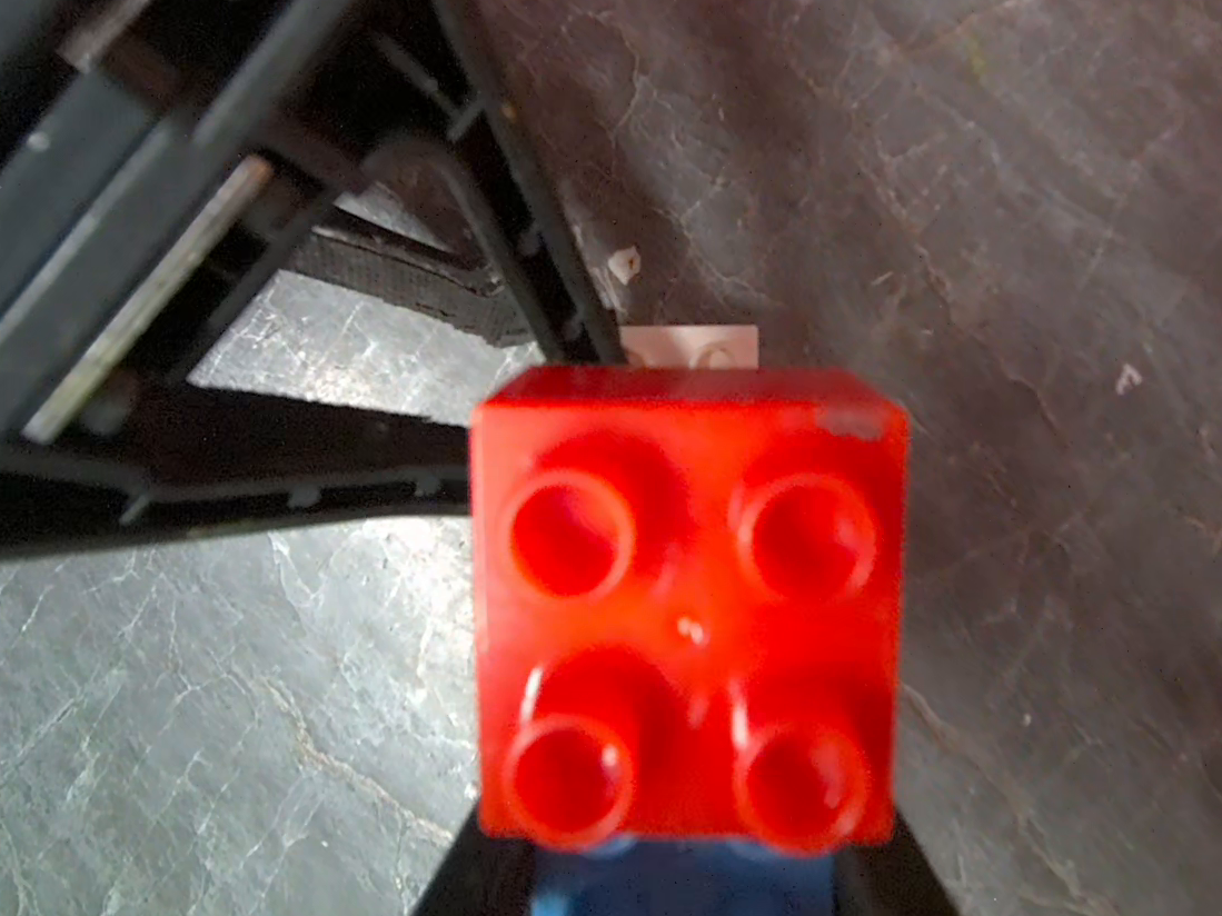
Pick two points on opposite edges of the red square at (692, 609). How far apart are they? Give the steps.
Real span ≈ 3.3 cm
Edges: (475, 607), (900, 611)
Span in pixels = sqrt((900 - 475)^2 + (611 - 607)^2) = 425 px
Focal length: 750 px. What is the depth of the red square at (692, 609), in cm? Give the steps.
Depth = focal length * real span / span in pixels = 750 * 3.3 / 425 = 5.8 cm
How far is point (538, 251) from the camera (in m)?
0.08
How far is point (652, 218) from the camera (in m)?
0.16
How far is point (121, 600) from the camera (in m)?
0.17
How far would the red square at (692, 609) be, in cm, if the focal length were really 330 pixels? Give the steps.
Depth = focal length * real span / span in pixels = 330 * 3.3 / 425 = 2.6 cm
